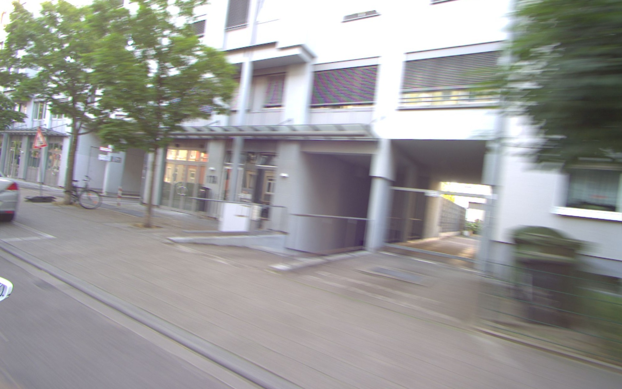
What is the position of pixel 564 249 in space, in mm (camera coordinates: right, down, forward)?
(3784, 674, 4807)

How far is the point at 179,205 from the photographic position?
51.0 ft

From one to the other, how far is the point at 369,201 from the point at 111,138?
42.5ft

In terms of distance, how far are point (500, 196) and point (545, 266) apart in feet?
14.7

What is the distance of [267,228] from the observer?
12.0 metres

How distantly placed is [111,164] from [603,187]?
22203mm

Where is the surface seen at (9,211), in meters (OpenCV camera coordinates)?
(-7.11, 0.19, 7.50)

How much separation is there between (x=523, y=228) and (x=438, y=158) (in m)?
5.82

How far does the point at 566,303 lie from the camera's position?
4.40 m

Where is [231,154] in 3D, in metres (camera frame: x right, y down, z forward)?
(-3.73, -2.17, 14.76)

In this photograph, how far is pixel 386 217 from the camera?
36.4 ft

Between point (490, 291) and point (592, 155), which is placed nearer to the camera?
point (592, 155)

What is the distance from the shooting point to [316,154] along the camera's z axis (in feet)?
39.0

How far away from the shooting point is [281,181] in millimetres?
11952

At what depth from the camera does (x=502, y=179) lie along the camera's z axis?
27.7 ft

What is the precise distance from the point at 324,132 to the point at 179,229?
19.0 feet

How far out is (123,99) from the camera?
741 cm

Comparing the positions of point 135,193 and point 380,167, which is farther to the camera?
point 135,193

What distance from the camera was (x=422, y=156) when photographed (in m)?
12.4

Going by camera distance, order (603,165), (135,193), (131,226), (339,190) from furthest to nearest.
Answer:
(135,193)
(339,190)
(131,226)
(603,165)

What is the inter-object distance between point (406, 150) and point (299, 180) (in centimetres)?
404

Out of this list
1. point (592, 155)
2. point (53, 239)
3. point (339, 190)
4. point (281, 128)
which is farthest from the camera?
point (339, 190)

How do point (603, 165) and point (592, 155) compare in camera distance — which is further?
point (603, 165)
